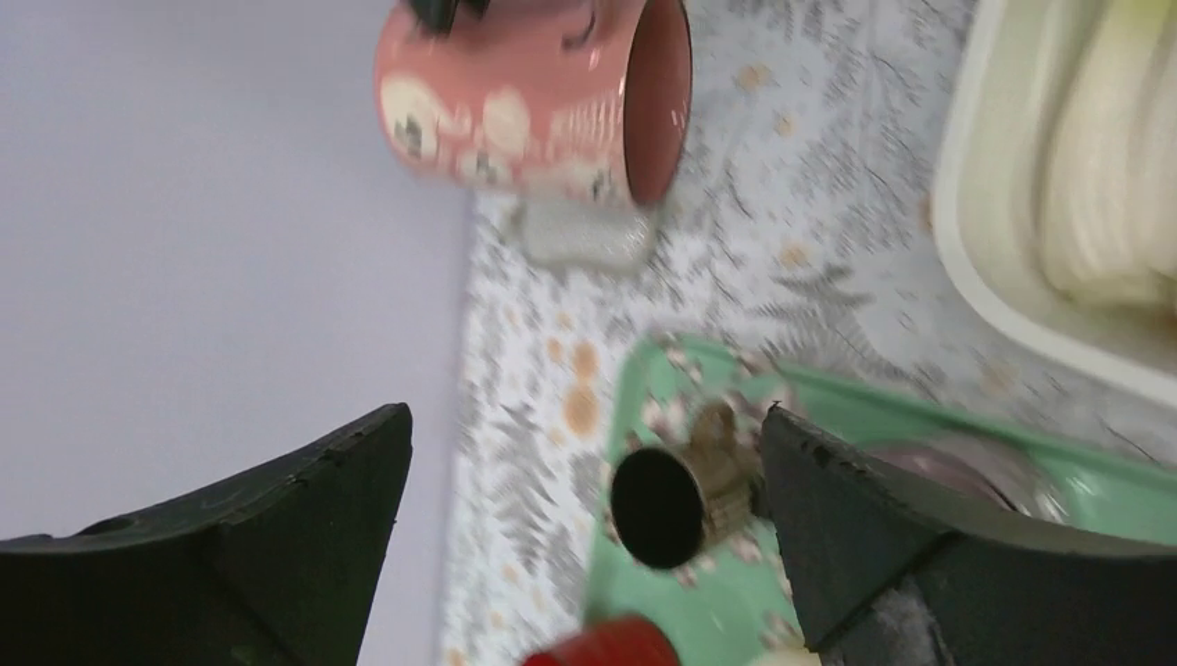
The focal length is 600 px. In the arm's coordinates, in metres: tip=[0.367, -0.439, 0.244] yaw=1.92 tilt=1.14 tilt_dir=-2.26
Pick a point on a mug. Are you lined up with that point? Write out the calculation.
Mug: at (533, 100)
Going straight down, the gripper lands at: (920, 385)
Error right in the image ≈ -0.063 m
Error up in the image ≈ 0.108 m
Image right, in the arm's axes = (cos(yaw), sin(yaw)) = (cos(1.92), sin(1.92)) = (-0.342, 0.940)
Image up, in the arm's axes = (-sin(yaw), cos(yaw)) = (-0.940, -0.342)
Move = error right × image right + error up × image up = -0.063 × (-0.342, 0.940) + 0.108 × (-0.940, -0.342) = (-0.080, -0.096) m
Target = tip + move = (0.367, -0.439) + (-0.080, -0.096) = (0.287, -0.535) m
Length of the move = √((-0.080)² + (-0.096)²) = 0.125 m
Lined up (within 0.02 m)? 0.125 ≥ 0.02, so no
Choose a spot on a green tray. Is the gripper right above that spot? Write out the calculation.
Green tray: at (716, 604)
Going straight down, the gripper lands at: (920, 385)
Error right in the image ≈ -0.123 m
Error up in the image ≈ -0.149 m
Image right, in the arm's axes = (cos(yaw), sin(yaw)) = (cos(1.92), sin(1.92)) = (-0.342, 0.940)
Image up, in the arm's axes = (-sin(yaw), cos(yaw)) = (-0.940, -0.342)
Move = error right × image right + error up × image up = -0.123 × (-0.342, 0.940) + (-0.149) × (-0.940, -0.342) = (0.182, -0.065) m
Target = tip + move = (0.367, -0.439) + (0.182, -0.065) = (0.549, -0.504) m
Length of the move = √(0.182² + (-0.065)²) = 0.193 m
Lined up (within 0.02 m)? 0.193 ≥ 0.02, so no
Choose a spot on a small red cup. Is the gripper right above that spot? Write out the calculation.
Small red cup: at (623, 641)
Going straight down, the gripper lands at: (920, 385)
Error right in the image ≈ -0.176 m
Error up in the image ≈ -0.182 m
Image right, in the arm's axes = (cos(yaw), sin(yaw)) = (cos(1.92), sin(1.92)) = (-0.342, 0.940)
Image up, in the arm's axes = (-sin(yaw), cos(yaw)) = (-0.940, -0.342)
Move = error right × image right + error up × image up = -0.176 × (-0.342, 0.940) + (-0.182) × (-0.940, -0.342) = (0.231, -0.103) m
Target = tip + move = (0.367, -0.439) + (0.231, -0.103) = (0.598, -0.542) m
Length of the move = √(0.231² + (-0.103)²) = 0.253 m
Lined up (within 0.02 m)? 0.253 ≥ 0.02, so no
